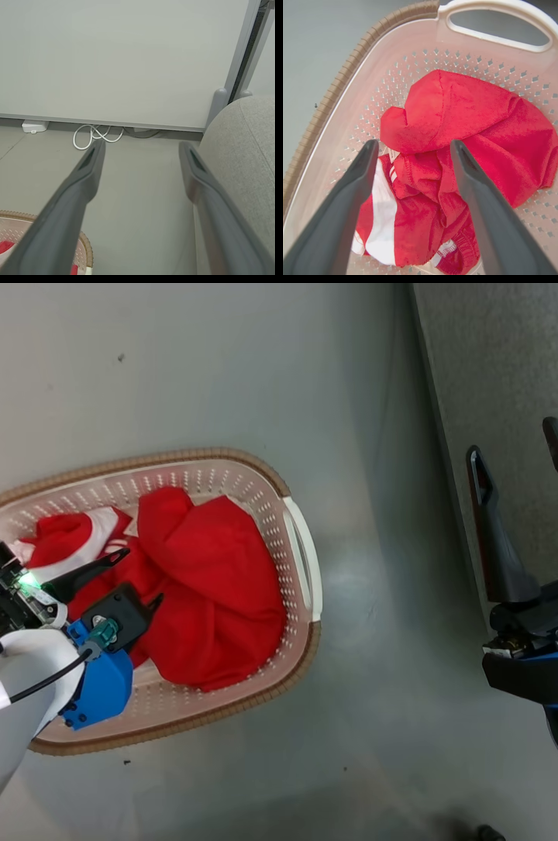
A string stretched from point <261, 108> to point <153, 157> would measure 43.9 centimetres.
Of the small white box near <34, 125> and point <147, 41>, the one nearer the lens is point <147, 41>.
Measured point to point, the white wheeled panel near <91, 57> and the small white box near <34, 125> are 40.5 centimetres apart.
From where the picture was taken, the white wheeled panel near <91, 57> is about 58.3 centimetres away.
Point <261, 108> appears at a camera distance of 29.5 centimetres.
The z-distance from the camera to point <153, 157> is 69.2 centimetres.
